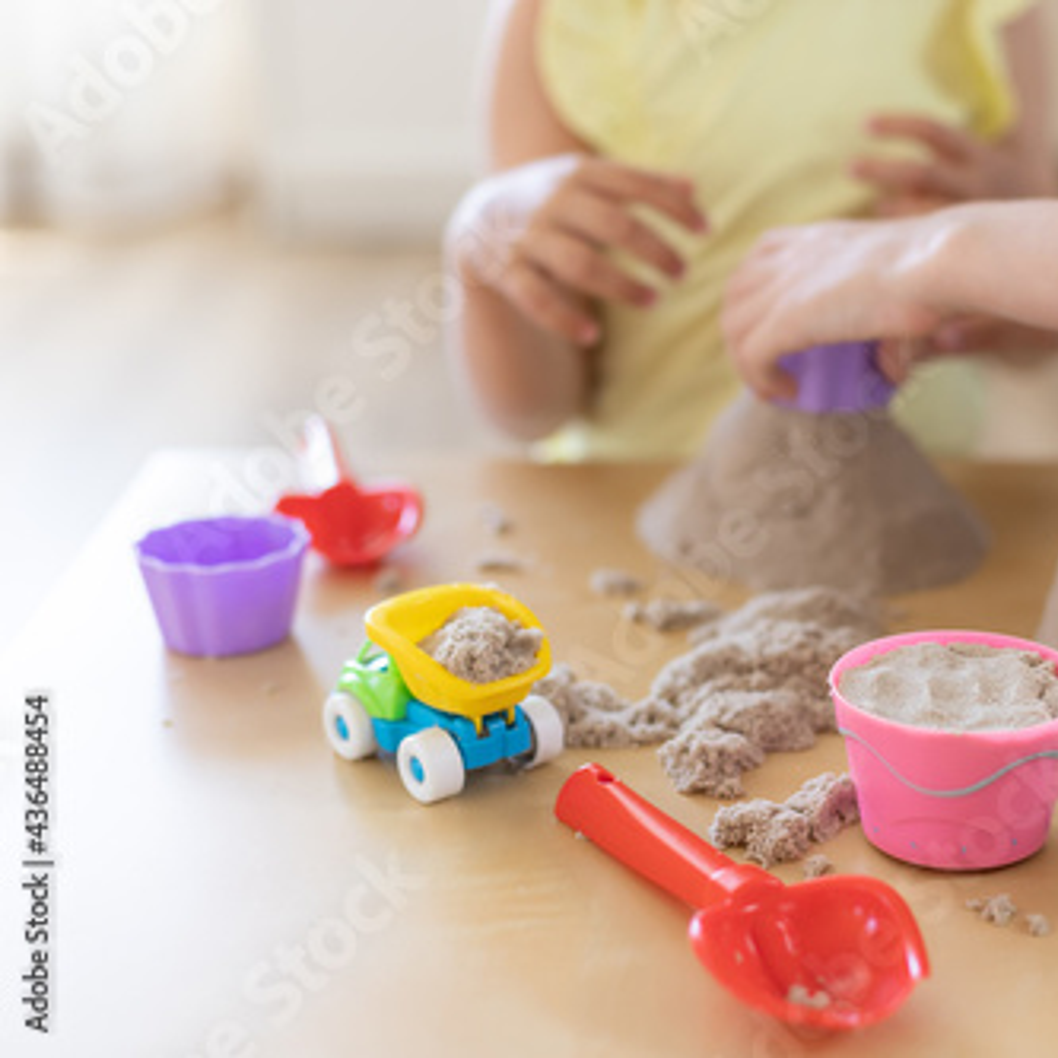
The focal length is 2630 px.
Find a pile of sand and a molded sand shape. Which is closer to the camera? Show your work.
Pile of sand: pixel (729, 691), depth ~ 97.8 cm
Molded sand shape: pixel (814, 506), depth ~ 111.3 cm
Compare the depths: 97.8 < 111.3
Closer to the camera: pile of sand
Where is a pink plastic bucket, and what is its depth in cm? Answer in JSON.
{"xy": [957, 770], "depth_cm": 85.3}
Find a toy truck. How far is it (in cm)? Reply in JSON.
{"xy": [436, 697], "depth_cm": 91.6}
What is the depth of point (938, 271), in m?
1.040
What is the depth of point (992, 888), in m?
0.861
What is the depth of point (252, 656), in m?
1.029
